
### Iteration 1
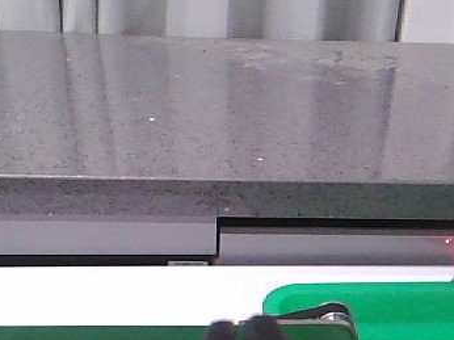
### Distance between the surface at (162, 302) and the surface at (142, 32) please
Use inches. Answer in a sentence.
The 3D distance between the surface at (162, 302) and the surface at (142, 32) comes to 27.9 inches.


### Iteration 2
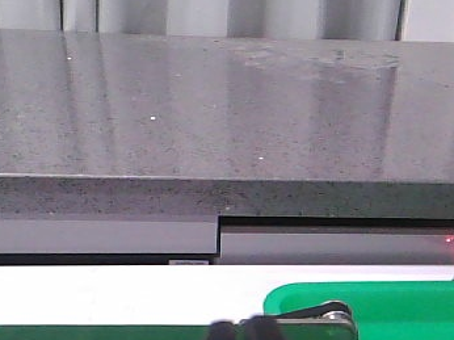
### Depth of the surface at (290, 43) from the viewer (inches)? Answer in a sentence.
The distance from the camera to the surface at (290, 43) is 43.6 inches.

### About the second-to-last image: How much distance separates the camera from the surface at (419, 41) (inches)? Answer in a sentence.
The camera sees the surface at (419, 41) at a depth of 45.9 inches.

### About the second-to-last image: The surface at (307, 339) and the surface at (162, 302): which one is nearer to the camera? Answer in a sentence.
In the depth comparison of the surface at (307, 339) and the surface at (162, 302), the closer one is the surface at (307, 339).

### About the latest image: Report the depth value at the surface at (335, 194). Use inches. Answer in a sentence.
Relative to the camera, the surface at (335, 194) sits at a depth of 23.5 inches.

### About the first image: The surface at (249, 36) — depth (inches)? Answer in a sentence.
The surface at (249, 36) has a depth from the camera of 45.9 inches.

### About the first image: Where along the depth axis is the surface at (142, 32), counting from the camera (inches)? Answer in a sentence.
From the lens, the surface at (142, 32) is about 45.9 inches away.

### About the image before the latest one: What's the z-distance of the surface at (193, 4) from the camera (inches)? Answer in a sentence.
The camera is separated from the surface at (193, 4) by 45.1 inches.

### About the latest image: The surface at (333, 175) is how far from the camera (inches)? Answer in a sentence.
Along the camera's viewing axis, the surface at (333, 175) is 23.7 inches out.

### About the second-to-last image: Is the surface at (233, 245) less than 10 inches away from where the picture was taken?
No.

